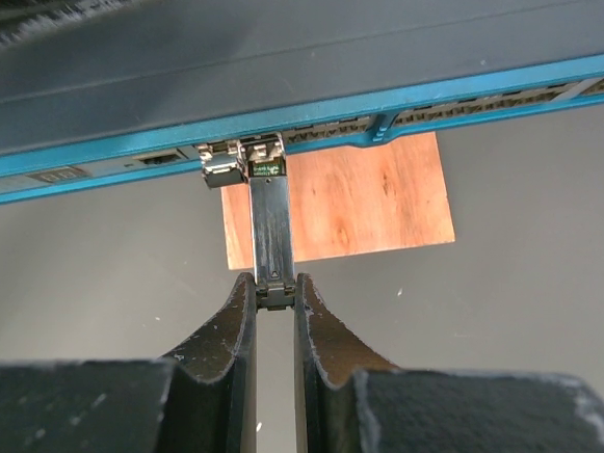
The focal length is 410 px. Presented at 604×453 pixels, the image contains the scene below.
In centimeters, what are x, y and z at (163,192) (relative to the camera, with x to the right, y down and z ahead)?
(-14.2, -3.5, 41.4)

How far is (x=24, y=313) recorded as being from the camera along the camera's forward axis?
15.67 inches

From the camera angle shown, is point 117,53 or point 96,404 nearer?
point 96,404

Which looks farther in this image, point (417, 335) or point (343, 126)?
point (417, 335)

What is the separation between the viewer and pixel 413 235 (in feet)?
1.319

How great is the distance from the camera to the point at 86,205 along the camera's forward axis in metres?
0.413

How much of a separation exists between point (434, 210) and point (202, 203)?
0.232m

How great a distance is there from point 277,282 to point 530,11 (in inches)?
4.24

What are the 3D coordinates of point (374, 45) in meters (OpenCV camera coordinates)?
(0.020, -0.050, 0.113)

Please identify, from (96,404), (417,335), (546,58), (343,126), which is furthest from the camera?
(417,335)

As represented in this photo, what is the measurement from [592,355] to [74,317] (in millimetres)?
506

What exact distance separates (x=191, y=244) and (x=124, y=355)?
0.416 feet

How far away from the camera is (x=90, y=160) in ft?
0.376

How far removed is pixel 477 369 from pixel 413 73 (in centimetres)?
35.9

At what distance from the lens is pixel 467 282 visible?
40.2cm

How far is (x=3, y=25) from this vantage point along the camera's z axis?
6.6cm

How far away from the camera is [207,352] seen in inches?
3.10

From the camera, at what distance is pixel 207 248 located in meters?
0.406

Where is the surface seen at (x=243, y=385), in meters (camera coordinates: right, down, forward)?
(-0.010, 0.027, 0.069)

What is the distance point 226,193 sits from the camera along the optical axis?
408 millimetres

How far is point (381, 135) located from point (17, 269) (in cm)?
41.9

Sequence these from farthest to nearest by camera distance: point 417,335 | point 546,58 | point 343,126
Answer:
point 417,335 → point 343,126 → point 546,58
